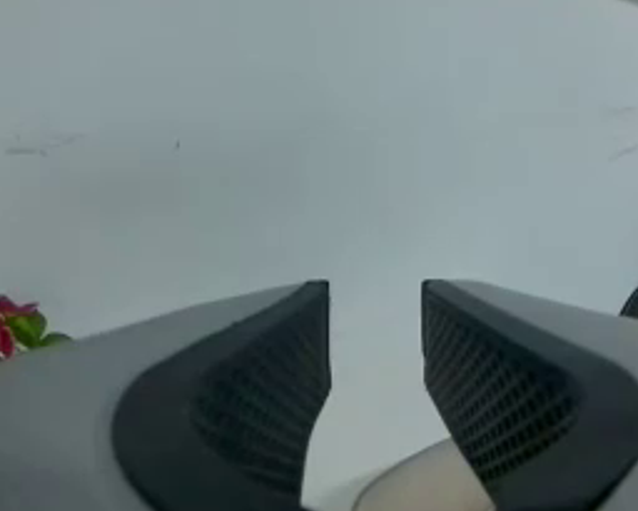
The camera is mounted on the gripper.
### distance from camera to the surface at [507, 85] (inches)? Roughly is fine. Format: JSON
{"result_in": 21}

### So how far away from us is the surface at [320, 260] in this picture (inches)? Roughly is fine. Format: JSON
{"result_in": 21}

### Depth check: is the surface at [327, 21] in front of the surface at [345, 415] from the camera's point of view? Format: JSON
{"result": true}

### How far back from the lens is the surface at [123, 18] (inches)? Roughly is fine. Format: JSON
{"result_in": 14}

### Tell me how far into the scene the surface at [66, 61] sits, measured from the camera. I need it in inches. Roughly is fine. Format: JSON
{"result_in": 14}

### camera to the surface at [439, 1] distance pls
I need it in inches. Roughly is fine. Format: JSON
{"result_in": 17}

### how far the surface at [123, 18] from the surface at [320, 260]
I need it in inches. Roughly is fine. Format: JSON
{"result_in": 15}

